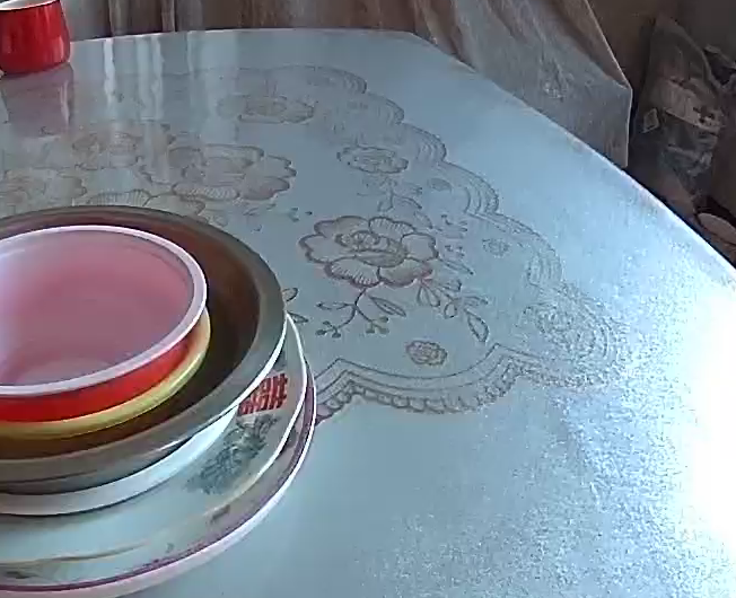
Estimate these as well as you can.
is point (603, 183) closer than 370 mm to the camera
Nope.
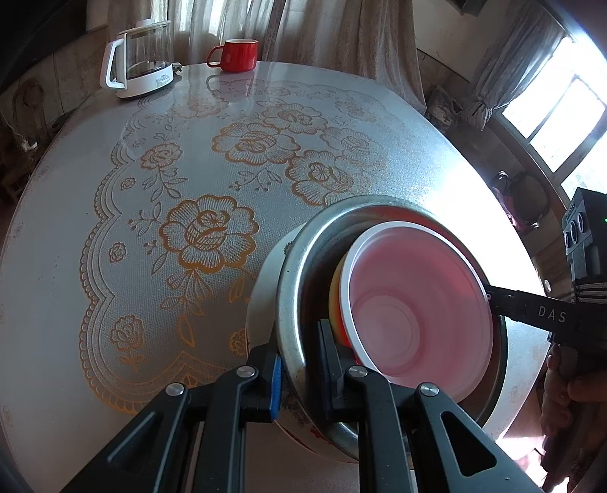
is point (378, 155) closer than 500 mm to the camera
Yep.
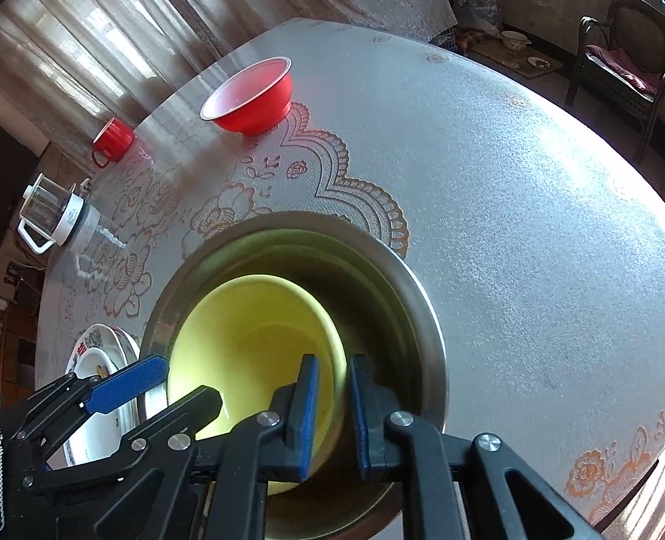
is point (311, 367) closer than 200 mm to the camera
Yep.
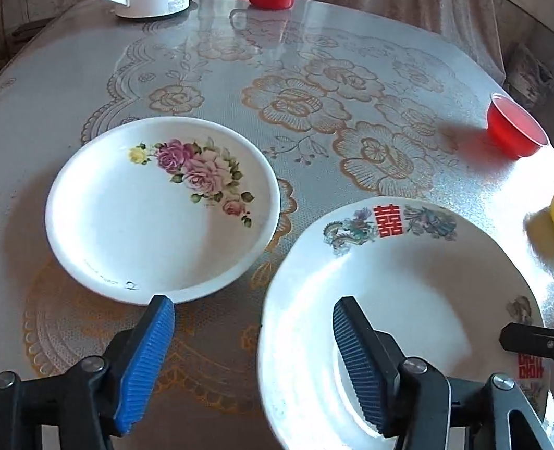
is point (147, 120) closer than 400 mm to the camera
Yep.
